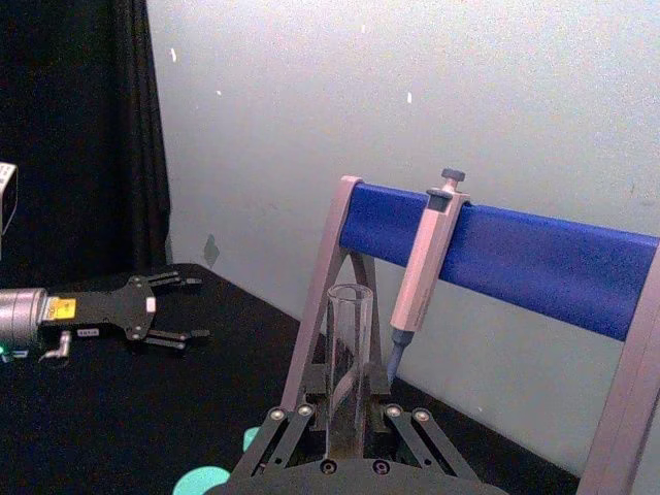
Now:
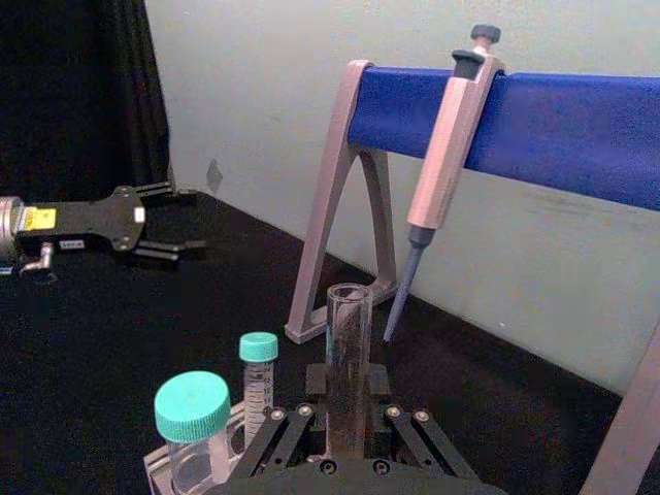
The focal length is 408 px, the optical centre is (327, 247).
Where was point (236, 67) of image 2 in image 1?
[238, 160]
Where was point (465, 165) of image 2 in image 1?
[439, 277]
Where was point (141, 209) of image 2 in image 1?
[152, 299]
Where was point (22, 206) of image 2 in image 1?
[45, 297]
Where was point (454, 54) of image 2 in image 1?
[428, 190]
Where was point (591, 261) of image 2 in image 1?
[556, 354]
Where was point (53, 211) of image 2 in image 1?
[73, 302]
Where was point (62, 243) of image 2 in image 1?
[79, 332]
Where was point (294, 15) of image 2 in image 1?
[292, 123]
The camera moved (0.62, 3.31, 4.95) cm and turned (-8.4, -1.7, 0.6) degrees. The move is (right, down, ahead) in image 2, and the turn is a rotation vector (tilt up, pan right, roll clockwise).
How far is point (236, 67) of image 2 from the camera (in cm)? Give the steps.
In image 1: (238, 160)
Lens distortion: small
Without the rotation = (238, 160) rotated by (8.4, 1.7, -0.6) degrees = (246, 97)
Shift in y = 97 - 67 = 30 px
Pixels from centre = 97 - 247 = -150 px
Depth = (focal length · move down - pixels from centre · move ahead) / shift = (408 · 3.31 - (-150) · 4.95) / 30 = (1350.48 - (-742.5)) / 30 = 2092.98 / 30 = 69.8 cm
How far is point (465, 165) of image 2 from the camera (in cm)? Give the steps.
In image 1: (439, 277)
Lens distortion: small
Without the rotation = (439, 277) rotated by (8.4, 1.7, -0.6) degrees = (452, 216)
Shift in y = 216 - 165 = 51 px
Pixels from centre = 216 - 247 = -31 px
Depth = (focal length · move down - pixels from centre · move ahead) / shift = (408 · 3.31 - (-31) · 4.95) / 51 = (1350.48 - (-153.45)) / 51 = 1503.93 / 51 = 29.5 cm
